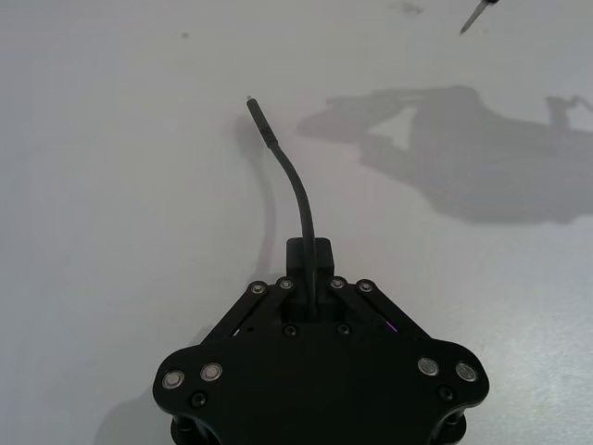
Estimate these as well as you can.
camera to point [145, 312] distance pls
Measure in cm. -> ~17.5 cm
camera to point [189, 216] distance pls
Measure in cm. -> ~20.2 cm
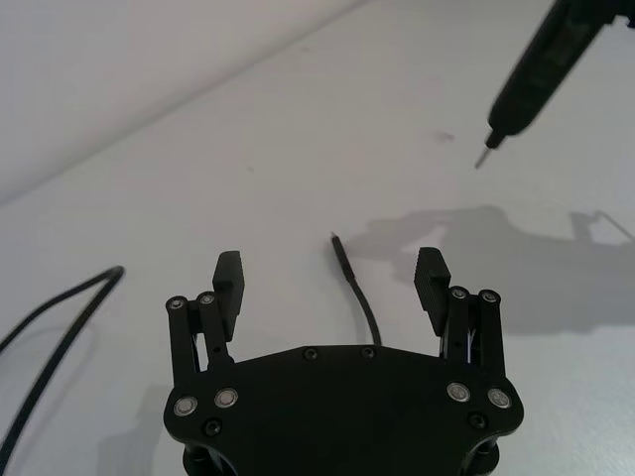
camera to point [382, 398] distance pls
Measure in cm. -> ~10.7 cm
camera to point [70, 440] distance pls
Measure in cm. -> ~22.2 cm
